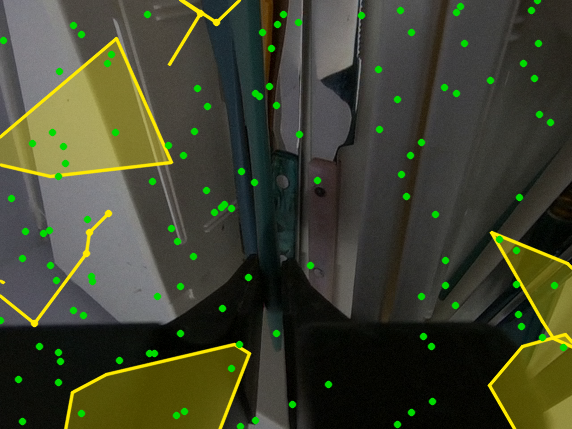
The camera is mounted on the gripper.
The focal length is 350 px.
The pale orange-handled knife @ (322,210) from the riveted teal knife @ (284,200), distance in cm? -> 1.7 cm.
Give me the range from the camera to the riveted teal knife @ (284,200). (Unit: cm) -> 15.2 cm.
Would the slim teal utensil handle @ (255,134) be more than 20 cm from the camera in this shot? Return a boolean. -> False
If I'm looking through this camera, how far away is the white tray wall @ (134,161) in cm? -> 11.7 cm.
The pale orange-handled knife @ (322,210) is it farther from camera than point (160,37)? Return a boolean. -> True
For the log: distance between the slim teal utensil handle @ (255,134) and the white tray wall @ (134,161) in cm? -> 4.2 cm.
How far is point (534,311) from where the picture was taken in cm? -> 11.5 cm.
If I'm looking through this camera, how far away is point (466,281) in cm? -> 12.2 cm.
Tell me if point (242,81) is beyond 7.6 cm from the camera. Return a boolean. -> True
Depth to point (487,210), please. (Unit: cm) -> 11.0 cm.
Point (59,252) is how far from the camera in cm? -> 40.3 cm.
